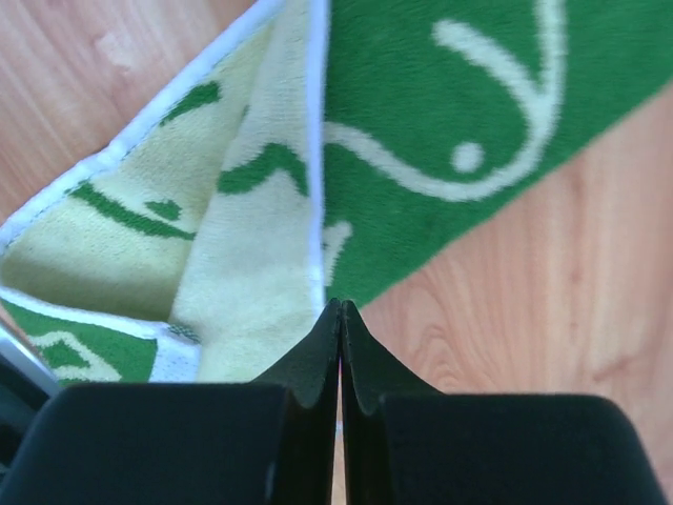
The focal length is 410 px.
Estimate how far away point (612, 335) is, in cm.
25.1
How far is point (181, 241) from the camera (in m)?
0.158
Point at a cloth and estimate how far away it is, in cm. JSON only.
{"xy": [313, 157], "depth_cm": 13.4}
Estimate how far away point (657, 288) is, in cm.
23.7
